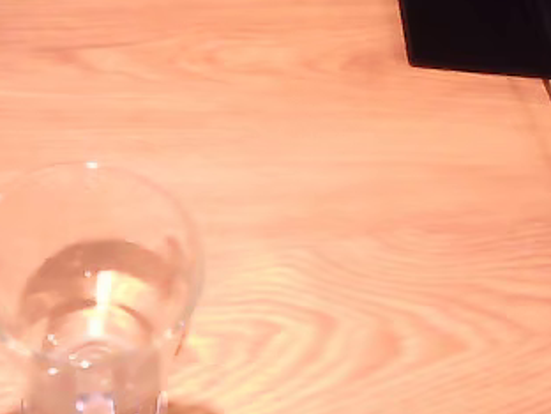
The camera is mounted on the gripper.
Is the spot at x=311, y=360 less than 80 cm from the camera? yes
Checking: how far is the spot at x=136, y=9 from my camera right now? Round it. 43 cm
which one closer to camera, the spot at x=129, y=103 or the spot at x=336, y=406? the spot at x=336, y=406
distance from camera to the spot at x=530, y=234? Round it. 39 cm
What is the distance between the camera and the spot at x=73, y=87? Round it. 39 cm
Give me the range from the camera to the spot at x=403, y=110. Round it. 42 cm
